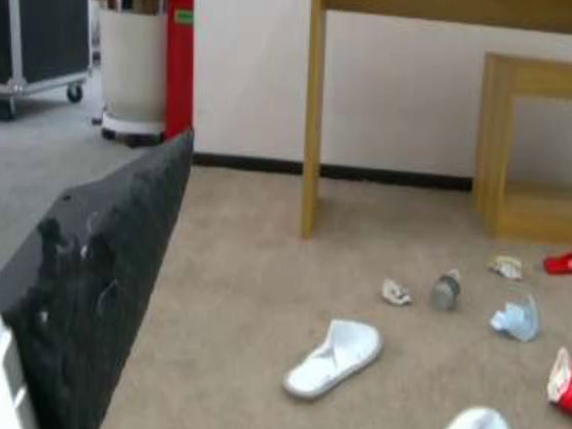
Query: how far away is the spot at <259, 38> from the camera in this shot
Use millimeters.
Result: 2112 millimeters
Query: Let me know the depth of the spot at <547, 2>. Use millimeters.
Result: 1645 millimeters
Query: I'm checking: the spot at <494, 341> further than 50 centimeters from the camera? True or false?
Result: True
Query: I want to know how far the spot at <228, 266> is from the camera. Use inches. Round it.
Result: 57 inches
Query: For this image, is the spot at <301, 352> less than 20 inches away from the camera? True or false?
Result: False
